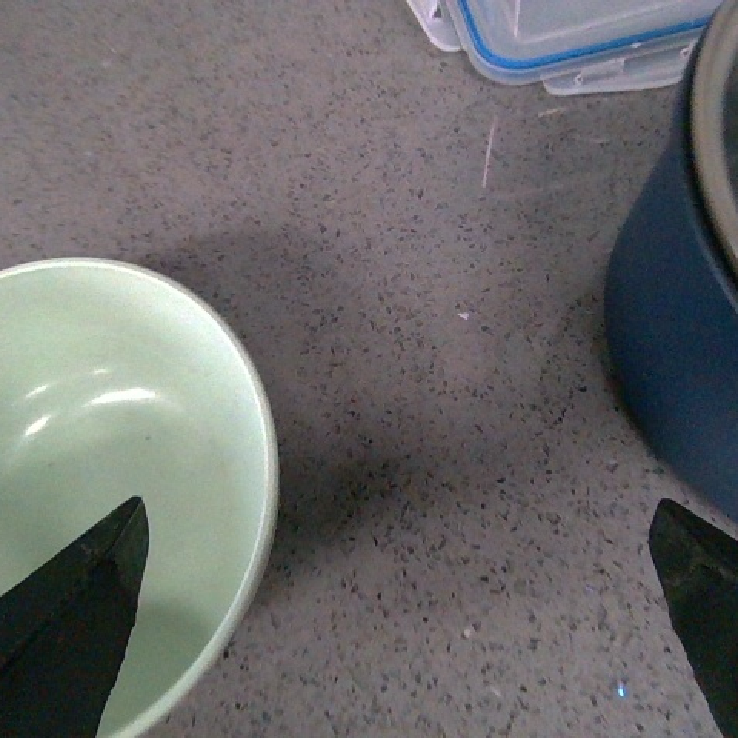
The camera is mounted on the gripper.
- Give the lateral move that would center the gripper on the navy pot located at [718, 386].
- Roughly 3.0 inches to the right for the navy pot located at [718, 386].
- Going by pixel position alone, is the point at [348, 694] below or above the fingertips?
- The point at [348, 694] appears below the fingertips in the photo.
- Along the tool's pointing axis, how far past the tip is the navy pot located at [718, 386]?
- Around 1.6 inches to go.
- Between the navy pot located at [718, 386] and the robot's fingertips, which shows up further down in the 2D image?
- In the 2D image, the robot's fingertips appear further down.
